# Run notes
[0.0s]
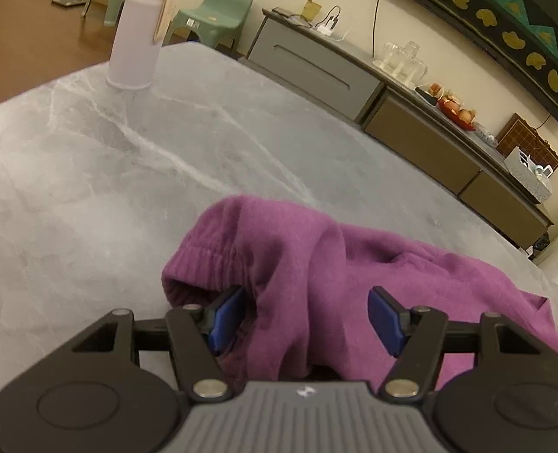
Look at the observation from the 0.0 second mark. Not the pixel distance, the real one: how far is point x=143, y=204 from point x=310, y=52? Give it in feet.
4.5 feet
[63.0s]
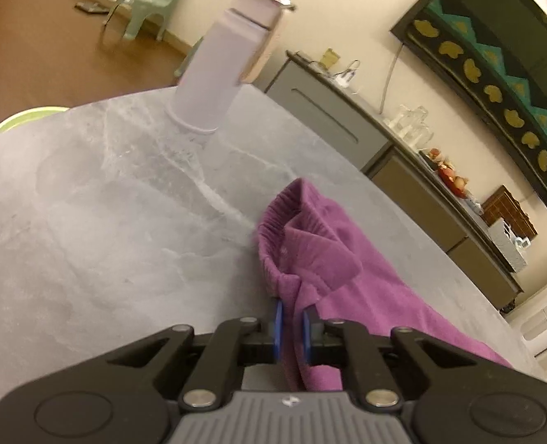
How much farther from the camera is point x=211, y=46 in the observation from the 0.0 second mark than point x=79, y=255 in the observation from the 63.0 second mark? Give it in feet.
4.4 feet
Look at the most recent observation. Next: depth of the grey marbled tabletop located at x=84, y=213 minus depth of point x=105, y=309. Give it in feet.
0.1 feet
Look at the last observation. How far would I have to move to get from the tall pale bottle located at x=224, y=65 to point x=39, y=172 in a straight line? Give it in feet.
0.7 feet
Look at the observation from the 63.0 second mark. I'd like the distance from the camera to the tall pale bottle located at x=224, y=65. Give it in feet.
0.9 feet
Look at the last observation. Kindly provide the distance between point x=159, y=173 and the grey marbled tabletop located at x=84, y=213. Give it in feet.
0.3 feet
